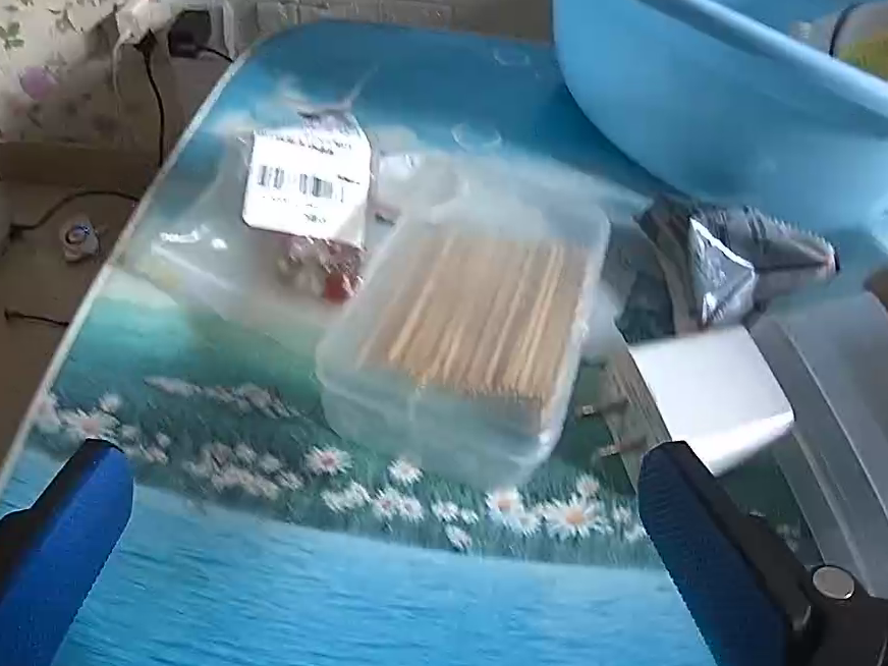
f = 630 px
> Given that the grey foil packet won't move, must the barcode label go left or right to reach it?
Right.
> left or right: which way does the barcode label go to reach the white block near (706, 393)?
Right.
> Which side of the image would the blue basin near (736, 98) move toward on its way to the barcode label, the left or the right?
Left.
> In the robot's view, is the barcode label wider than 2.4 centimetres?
Yep.
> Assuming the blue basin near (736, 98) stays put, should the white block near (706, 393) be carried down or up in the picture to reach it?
Up.
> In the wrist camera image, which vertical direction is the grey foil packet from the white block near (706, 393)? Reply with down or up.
Up.
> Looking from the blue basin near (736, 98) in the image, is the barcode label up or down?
Down.
